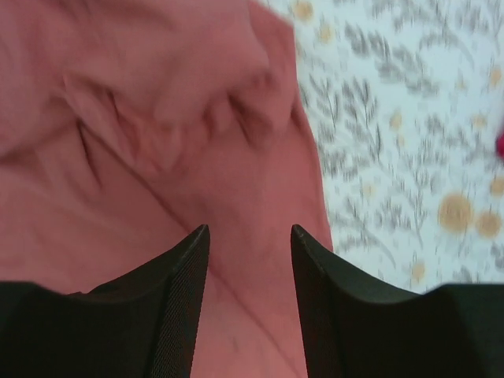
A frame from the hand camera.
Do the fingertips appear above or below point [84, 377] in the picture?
The fingertips appear above point [84, 377] in the picture.
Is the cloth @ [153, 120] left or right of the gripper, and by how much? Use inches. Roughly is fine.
Looks like 3in to the left.
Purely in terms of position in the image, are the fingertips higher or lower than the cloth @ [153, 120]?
In the image, the fingertips appear lower than the cloth @ [153, 120].
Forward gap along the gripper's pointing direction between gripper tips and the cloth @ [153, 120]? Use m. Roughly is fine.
0.10m.
